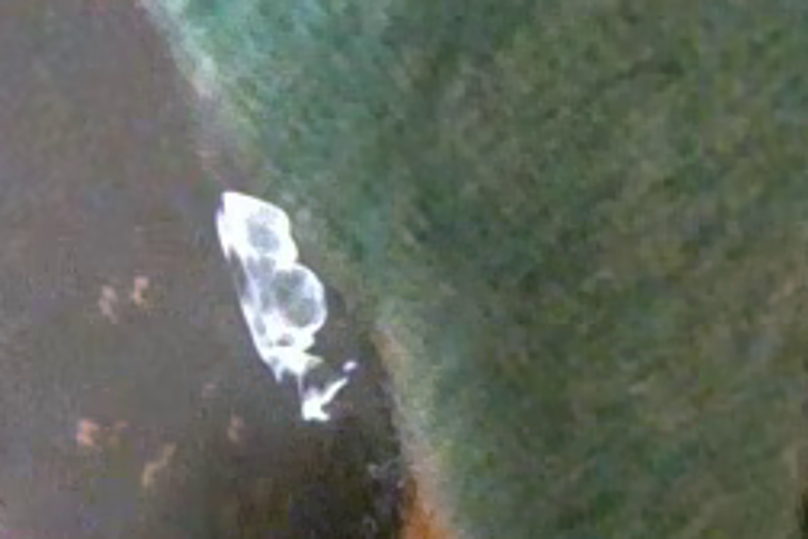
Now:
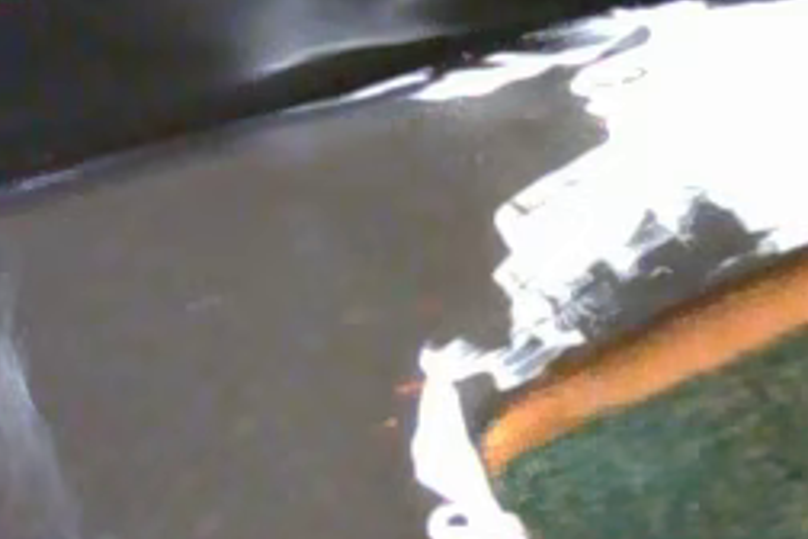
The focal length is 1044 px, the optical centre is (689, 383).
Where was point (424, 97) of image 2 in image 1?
out of view
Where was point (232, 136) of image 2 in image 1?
out of view
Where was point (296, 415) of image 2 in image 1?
out of view
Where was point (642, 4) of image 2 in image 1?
out of view
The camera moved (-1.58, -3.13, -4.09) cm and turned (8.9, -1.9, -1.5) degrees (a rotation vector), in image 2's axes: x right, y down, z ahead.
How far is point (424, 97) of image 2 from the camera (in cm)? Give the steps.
Match in image 1: out of view, so can't triangulate
Depth by eye ≈ 12.1 cm
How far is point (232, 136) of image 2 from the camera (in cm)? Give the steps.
Match in image 1: out of view, so can't triangulate
Depth by eye ≈ 12.3 cm
